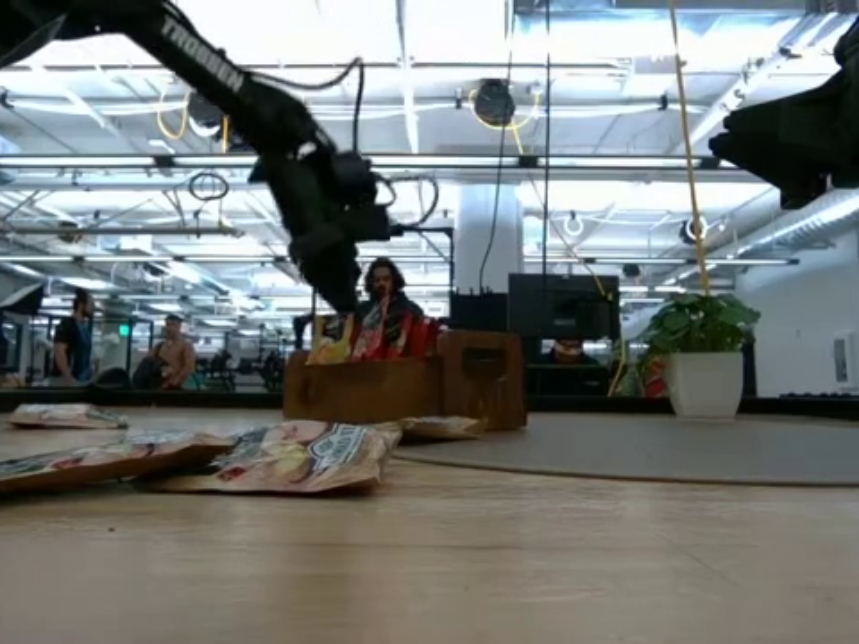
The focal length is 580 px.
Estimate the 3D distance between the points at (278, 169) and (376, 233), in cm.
13.1
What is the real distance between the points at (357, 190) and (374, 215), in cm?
8.2
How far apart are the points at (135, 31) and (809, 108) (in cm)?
58.2
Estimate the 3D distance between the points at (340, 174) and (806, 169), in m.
0.473
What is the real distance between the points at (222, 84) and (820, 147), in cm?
53.7
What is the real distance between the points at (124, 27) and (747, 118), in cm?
55.8
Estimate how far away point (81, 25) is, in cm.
55.6
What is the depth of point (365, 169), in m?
0.727
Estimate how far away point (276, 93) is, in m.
0.631
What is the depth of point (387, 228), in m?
0.653
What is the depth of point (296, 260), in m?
0.577
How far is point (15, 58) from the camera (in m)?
0.507
